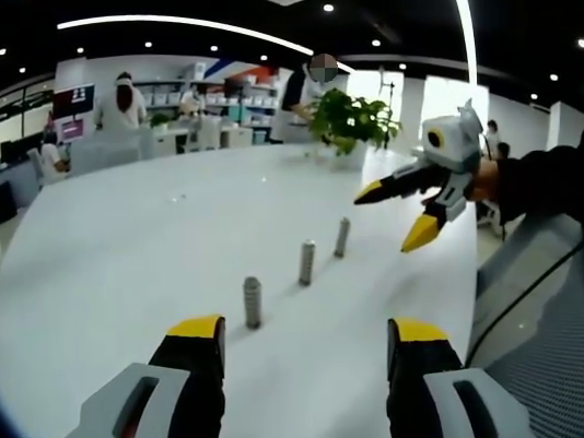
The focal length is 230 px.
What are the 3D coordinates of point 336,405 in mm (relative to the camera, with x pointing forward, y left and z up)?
(133, -30, -145)

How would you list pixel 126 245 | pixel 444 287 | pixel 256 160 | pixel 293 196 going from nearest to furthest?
1. pixel 444 287
2. pixel 126 245
3. pixel 293 196
4. pixel 256 160

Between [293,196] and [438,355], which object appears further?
[293,196]

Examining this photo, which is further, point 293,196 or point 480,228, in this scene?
point 480,228

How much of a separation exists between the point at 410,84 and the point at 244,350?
5390 mm

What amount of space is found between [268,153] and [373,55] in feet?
14.534

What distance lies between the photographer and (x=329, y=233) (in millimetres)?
396

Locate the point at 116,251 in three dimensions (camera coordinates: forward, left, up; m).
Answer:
(0.284, 0.275, -0.053)

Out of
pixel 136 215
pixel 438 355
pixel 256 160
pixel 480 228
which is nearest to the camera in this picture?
pixel 438 355

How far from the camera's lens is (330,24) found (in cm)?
291.6

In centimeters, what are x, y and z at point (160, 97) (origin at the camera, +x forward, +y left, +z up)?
(343.2, 254.9, 224.0)

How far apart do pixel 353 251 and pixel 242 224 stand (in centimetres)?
19.7

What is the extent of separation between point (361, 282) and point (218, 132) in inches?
106.67

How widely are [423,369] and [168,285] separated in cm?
27.0

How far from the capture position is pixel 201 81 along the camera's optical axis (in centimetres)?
381.0

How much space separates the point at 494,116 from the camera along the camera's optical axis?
9.461 ft

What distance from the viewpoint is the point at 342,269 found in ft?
0.993

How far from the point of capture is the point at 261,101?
178.49 inches

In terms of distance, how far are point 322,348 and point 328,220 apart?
0.289 m

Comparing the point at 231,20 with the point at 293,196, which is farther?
the point at 231,20

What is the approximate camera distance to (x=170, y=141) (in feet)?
7.401

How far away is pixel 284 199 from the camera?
539mm

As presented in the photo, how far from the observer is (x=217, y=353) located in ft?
0.262
